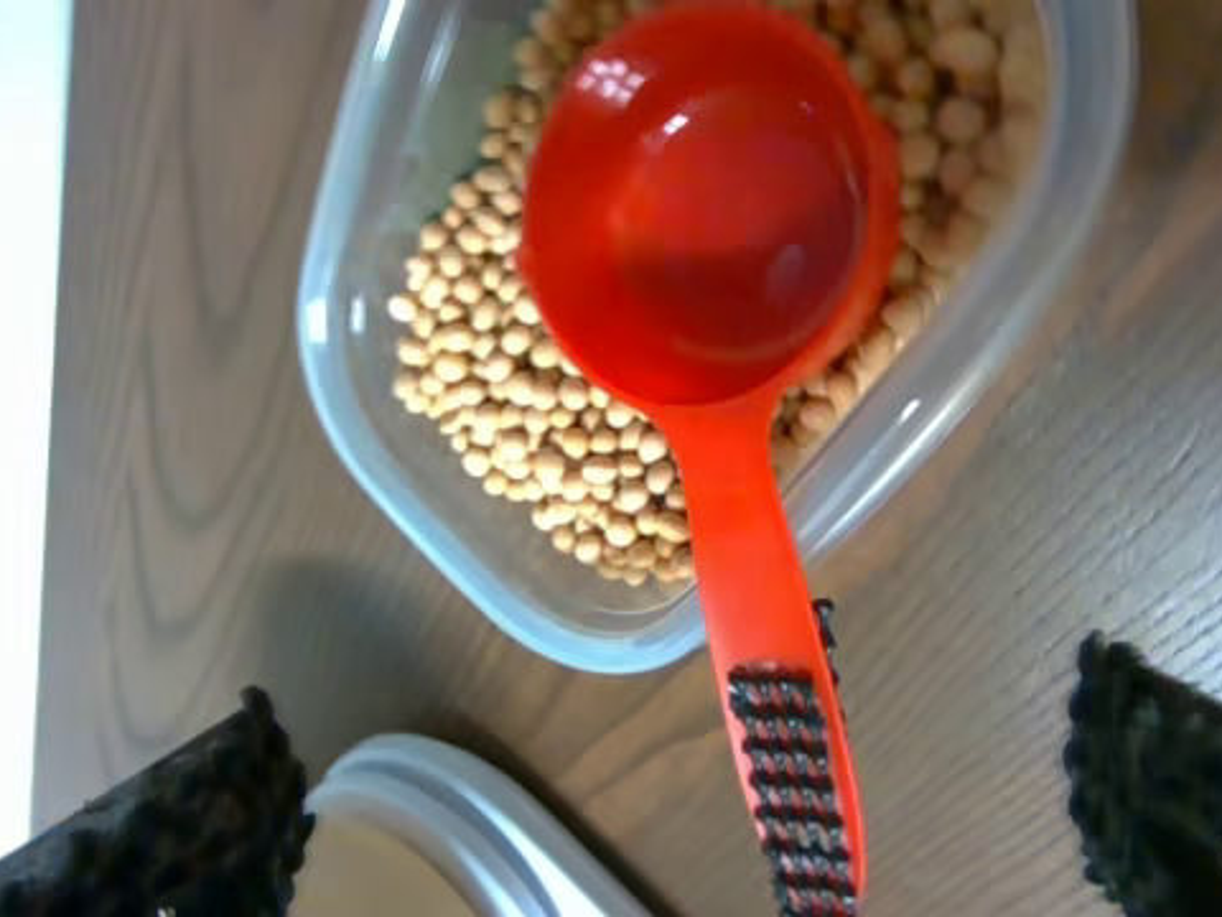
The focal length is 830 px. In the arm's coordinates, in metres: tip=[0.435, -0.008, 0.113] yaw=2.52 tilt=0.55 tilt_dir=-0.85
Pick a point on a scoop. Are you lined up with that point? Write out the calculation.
Scoop: at (706, 253)
Spot straight below the gripper: (806, 597)
Error right in the picture ≈ -0.029 m
Error up in the picture ≈ 0.051 m
Picture right, in the arm's axes = (cos(yaw), sin(yaw)) = (cos(2.52), sin(2.52)) = (-0.813, 0.582)
Picture up, in the arm's axes = (-sin(yaw), cos(yaw)) = (-0.582, -0.813)
Move = error right * picture right + error up * picture up = -0.029 * (-0.813, 0.582) + 0.051 * (-0.582, -0.813) = (-0.006, -0.058) m
New position = tip + move = (0.435, -0.008) + (-0.006, -0.058) = (0.429, -0.066) m
Length of the move = sqrt((-0.006)^2 + (-0.058)^2) = 0.058 m
Lined up (within 0.02 m)? 0.058 >= 0.02, so no
